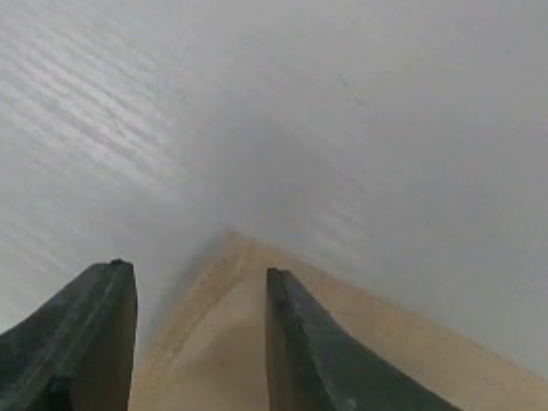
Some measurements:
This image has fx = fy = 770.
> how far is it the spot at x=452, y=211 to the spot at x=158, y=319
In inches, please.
3.1 in
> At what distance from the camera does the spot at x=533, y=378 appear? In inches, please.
7.9 in
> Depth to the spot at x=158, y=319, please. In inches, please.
7.7 in
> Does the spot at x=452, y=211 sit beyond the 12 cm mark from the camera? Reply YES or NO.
YES
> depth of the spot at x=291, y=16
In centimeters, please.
19.2 cm
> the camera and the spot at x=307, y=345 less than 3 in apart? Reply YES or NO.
NO
